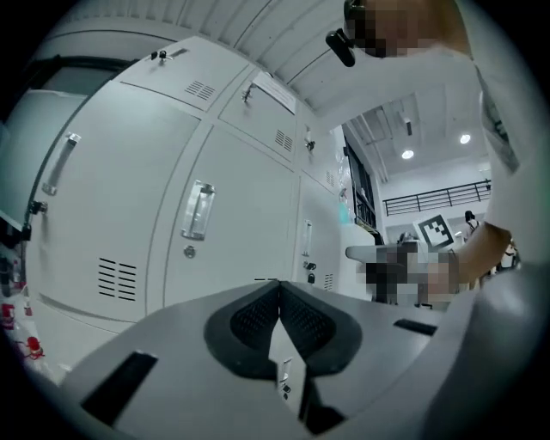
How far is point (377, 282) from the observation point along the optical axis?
0.198 metres

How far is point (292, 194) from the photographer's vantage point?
14.99 inches

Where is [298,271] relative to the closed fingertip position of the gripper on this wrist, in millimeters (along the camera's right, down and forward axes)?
(54, 97, 247)

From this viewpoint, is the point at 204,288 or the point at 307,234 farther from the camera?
the point at 307,234

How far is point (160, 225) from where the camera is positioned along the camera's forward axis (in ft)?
0.561

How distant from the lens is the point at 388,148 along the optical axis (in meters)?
3.562

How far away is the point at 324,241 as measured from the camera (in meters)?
0.461

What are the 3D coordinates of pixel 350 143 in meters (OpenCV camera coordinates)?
(2.351, -2.461, 3.503)

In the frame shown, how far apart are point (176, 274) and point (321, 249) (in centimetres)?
42.4

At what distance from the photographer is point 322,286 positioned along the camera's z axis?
0.425 m

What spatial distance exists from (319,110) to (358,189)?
2482mm

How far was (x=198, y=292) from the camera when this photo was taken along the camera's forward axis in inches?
7.66

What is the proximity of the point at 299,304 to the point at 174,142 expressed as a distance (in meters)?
0.320

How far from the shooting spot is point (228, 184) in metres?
0.259

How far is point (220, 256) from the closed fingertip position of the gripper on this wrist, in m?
0.170

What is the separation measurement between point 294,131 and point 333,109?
1.235 meters

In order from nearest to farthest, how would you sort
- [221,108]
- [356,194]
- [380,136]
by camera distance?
[221,108], [356,194], [380,136]

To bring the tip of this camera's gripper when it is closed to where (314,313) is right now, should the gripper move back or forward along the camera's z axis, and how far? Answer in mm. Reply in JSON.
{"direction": "back", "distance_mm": 44}

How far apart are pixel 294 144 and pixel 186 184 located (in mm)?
373

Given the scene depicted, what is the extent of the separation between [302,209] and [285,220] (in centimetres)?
8.6

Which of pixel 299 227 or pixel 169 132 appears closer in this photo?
pixel 169 132

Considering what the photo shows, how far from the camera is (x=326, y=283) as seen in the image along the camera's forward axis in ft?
1.462

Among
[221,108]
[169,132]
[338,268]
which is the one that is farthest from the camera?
[338,268]

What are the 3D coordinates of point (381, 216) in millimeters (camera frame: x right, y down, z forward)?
(3919, -86, 4129)

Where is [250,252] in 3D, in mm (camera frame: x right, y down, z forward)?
(-58, 72, 273)

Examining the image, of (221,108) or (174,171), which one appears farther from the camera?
(221,108)

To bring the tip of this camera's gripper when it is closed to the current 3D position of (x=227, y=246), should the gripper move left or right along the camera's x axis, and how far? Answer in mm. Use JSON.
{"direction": "left", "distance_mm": 106}
